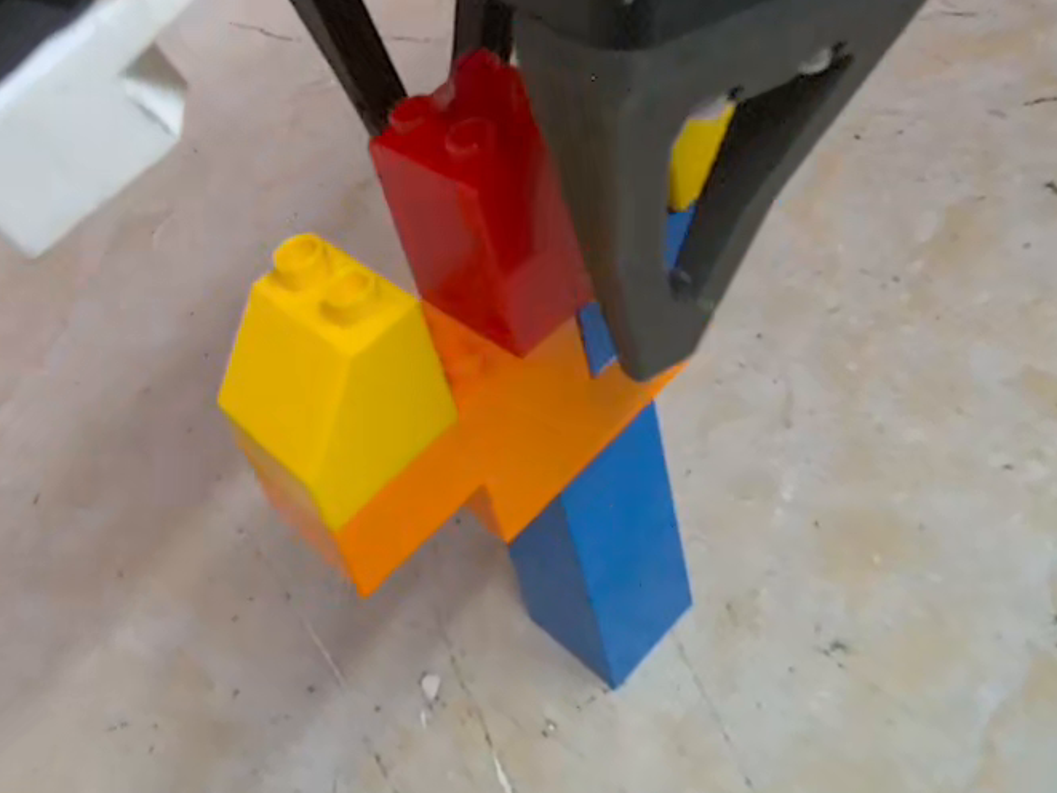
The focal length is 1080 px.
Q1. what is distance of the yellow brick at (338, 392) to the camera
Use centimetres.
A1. 17.8 centimetres

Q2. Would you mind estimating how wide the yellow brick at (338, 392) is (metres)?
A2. 0.039 metres

